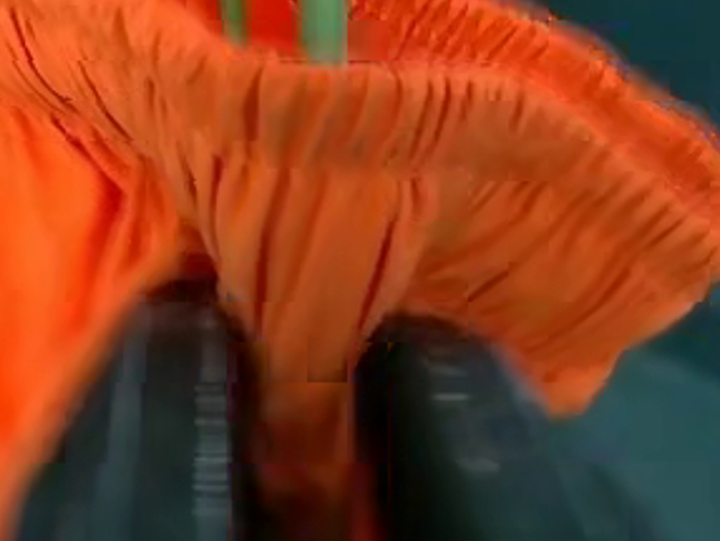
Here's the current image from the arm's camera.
Estimate depth: the surface at (33,59). (in m)
Answer:
As far as I can tell, the surface at (33,59) is 0.094 metres from the camera.
camera to the surface at (542,318) longer than camera to the surface at (167,59)?
Answer:
yes
In this picture, how far from the camera is the surface at (318,308) in m?
Answer:
The distance from the camera to the surface at (318,308) is 0.078 metres.
Range to the surface at (167,49) in m?
Answer:
Measured from the camera, the surface at (167,49) is 0.070 metres away.
Work out how far the surface at (96,270) is from the camera's viewpoint. (in m)
Answer:
The z-distance from the camera to the surface at (96,270) is 0.107 metres.
How far does the surface at (532,262) lie from the point of view of this shot in m?
Answer:
The surface at (532,262) lies at roughly 0.089 metres from the camera.
